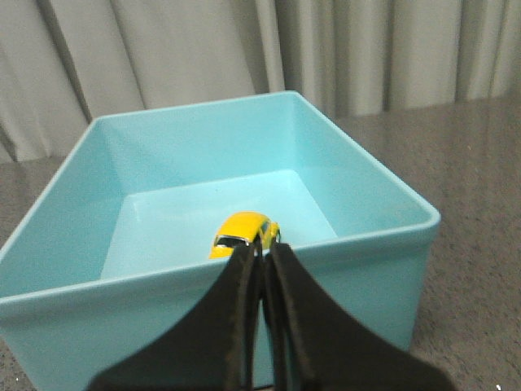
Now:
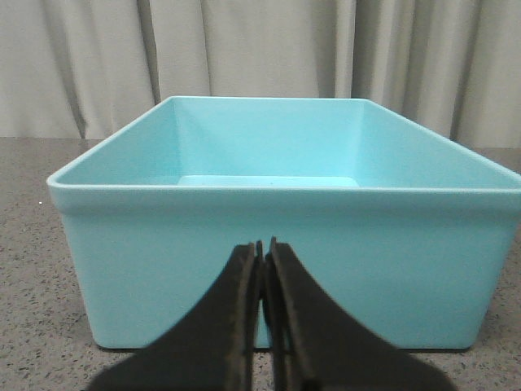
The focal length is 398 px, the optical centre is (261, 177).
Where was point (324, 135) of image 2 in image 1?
[260, 132]
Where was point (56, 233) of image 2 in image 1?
hidden
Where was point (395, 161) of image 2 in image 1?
[327, 162]
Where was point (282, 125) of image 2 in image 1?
[217, 128]
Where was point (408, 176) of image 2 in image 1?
[340, 180]
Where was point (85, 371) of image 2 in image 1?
out of view
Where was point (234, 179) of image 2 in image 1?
[178, 189]
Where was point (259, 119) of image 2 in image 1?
[192, 126]
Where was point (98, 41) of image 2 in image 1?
[3, 54]
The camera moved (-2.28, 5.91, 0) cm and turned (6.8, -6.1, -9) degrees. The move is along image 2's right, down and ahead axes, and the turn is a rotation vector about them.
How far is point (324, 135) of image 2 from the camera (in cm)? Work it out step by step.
In image 1: (260, 132)
Lens distortion: small
Corrected for the turn = (260, 132) rotated by (-6.8, 6.1, 9) degrees = (306, 183)
Shift in y = 183 - 135 = 48 px
Pixels from centre = 183 - 177 = 6 px
Depth = (focal length · move down - pixels from centre · move ahead) / shift = (398 · 5.91 - 6 · 0) / 48 = (2352.18 - 0) / 48 = 2352.18 / 48 = 49.0 cm
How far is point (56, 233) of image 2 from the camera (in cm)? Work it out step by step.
In image 1: hidden, so can't triangulate
Depth ≈ 35.8 cm
